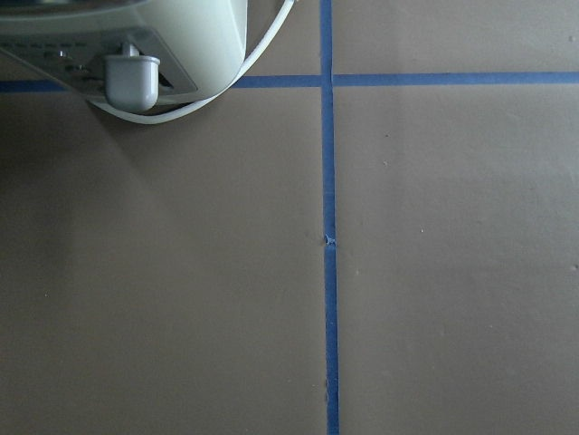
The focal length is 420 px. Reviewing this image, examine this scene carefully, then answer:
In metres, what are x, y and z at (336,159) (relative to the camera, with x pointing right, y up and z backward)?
(0.039, 0.050, -0.347)

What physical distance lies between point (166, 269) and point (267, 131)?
0.14 m

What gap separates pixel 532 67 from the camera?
348mm

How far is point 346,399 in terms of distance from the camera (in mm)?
348

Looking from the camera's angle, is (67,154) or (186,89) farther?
(67,154)

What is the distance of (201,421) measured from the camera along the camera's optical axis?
347mm

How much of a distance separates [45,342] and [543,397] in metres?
0.41

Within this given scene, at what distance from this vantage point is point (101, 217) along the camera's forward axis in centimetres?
34.5

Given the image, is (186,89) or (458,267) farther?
(458,267)

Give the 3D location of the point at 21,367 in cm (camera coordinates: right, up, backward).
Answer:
(-22.2, -12.2, -34.5)

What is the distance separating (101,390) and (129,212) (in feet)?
0.49

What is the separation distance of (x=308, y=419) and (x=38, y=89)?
35.0 centimetres

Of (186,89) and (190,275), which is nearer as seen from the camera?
(186,89)

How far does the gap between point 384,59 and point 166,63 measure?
7.38 inches

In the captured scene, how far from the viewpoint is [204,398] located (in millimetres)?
347

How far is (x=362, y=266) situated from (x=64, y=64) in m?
0.25

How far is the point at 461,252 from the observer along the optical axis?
34.8 cm

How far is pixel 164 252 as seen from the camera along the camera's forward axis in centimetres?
34.6

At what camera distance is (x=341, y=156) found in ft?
1.14

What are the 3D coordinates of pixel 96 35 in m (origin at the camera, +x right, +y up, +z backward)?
(-0.092, 0.087, -0.199)

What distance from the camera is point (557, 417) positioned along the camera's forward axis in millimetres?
349
